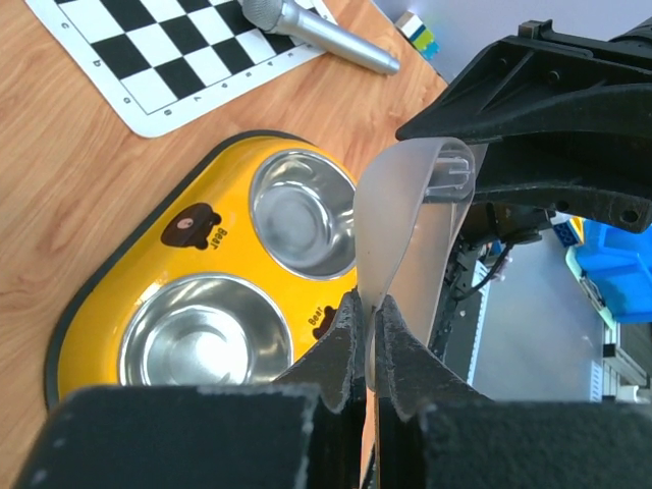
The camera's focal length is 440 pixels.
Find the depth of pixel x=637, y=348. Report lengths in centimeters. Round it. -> 245 centimeters
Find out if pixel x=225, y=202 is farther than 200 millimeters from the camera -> yes
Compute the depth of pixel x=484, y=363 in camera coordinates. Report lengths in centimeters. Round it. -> 62 centimeters
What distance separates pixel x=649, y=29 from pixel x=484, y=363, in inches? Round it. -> 19 inches
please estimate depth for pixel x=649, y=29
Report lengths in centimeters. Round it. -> 22 centimeters
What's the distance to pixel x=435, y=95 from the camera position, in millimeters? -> 713 millimeters
